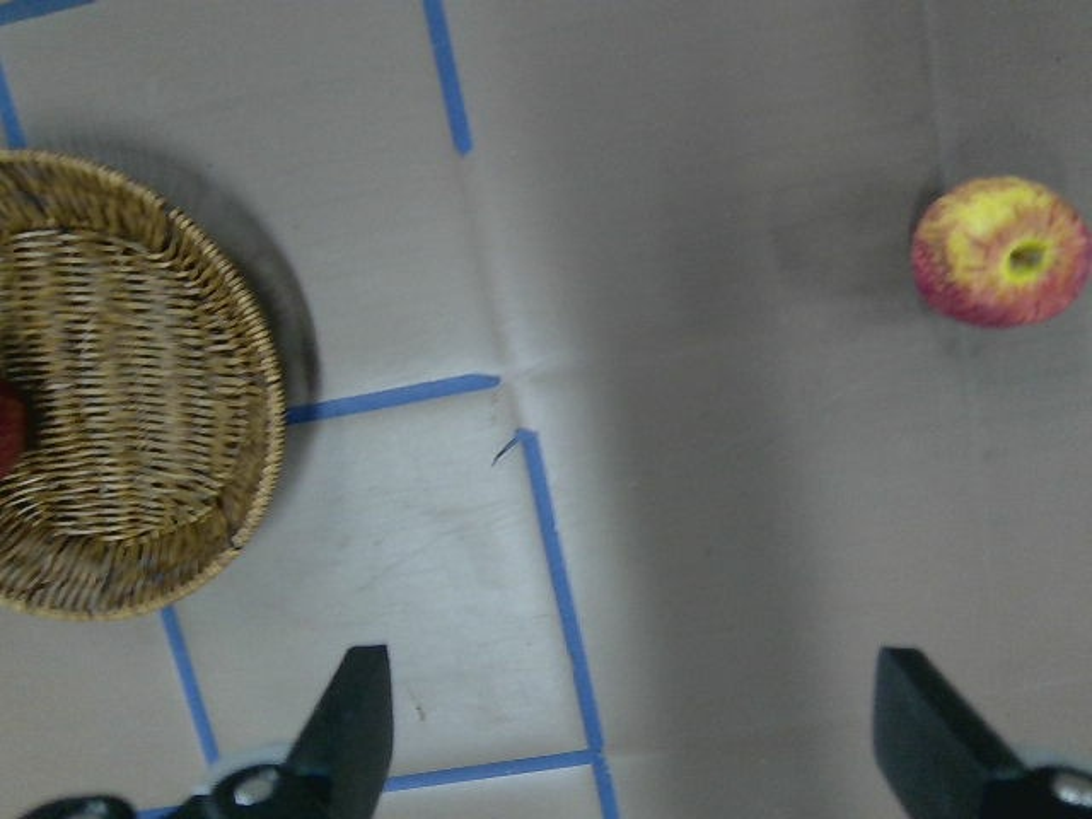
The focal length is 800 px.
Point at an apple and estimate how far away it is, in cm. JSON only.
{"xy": [1002, 248], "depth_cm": 35.2}
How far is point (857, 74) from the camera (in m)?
0.398
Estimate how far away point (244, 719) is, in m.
0.490
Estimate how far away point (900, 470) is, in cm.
43.9
